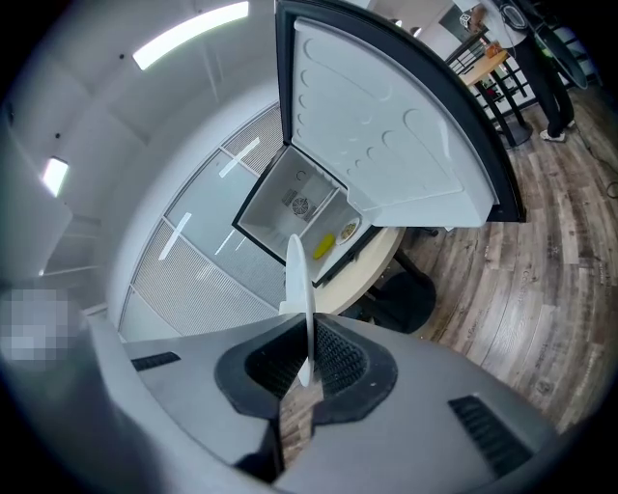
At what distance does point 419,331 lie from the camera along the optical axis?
0.72 meters

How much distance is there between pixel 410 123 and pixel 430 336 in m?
1.05

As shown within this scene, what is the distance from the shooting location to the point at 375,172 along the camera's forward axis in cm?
30.5

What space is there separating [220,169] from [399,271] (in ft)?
7.44

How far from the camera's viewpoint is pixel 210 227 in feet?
4.91

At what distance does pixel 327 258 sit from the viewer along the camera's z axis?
0.66m

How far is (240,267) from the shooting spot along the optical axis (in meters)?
1.54

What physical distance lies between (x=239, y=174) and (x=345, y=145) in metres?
1.70

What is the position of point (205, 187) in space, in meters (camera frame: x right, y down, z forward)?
(-1.282, -0.688, 1.492)

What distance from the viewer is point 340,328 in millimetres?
82

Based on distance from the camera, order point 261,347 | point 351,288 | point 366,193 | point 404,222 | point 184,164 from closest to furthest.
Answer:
point 261,347
point 404,222
point 366,193
point 351,288
point 184,164

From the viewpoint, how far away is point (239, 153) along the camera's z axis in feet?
5.14

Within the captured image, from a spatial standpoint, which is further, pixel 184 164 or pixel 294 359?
pixel 184 164

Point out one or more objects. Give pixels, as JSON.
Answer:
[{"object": "plate", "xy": [299, 281]}]

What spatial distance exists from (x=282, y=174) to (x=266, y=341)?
0.64 meters

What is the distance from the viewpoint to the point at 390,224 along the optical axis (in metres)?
0.36

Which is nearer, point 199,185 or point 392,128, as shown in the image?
point 392,128

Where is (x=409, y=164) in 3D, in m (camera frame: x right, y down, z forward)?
(0.180, -0.144, 0.215)
